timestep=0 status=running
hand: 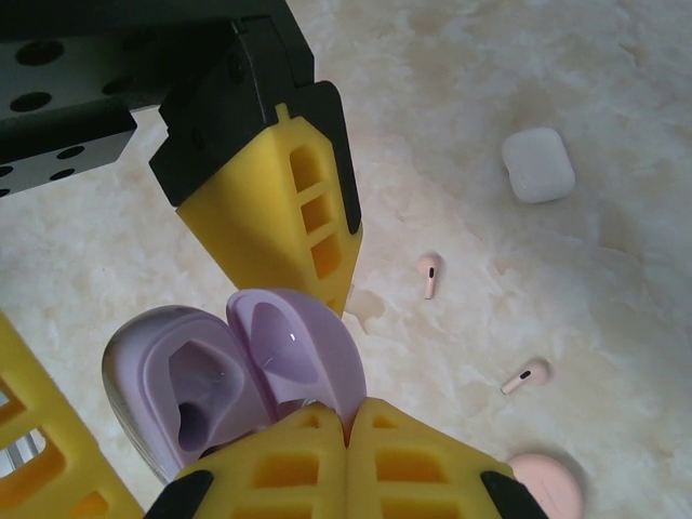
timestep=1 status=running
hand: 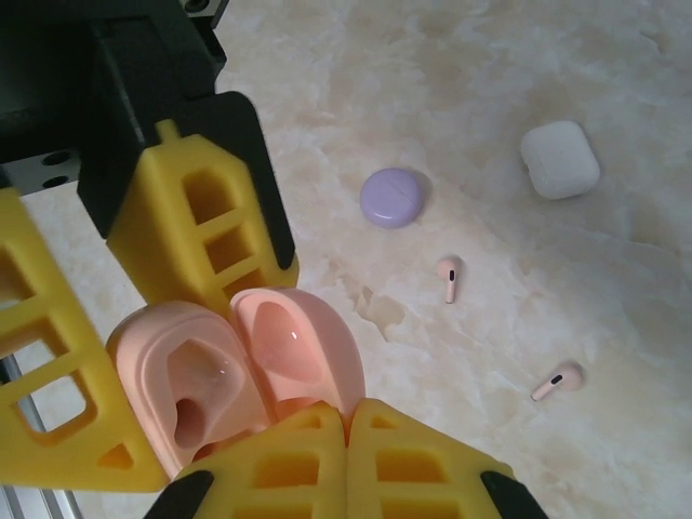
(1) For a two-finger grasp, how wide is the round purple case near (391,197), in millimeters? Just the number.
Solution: 51
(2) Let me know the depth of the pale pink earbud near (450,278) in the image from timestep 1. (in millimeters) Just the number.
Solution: 305
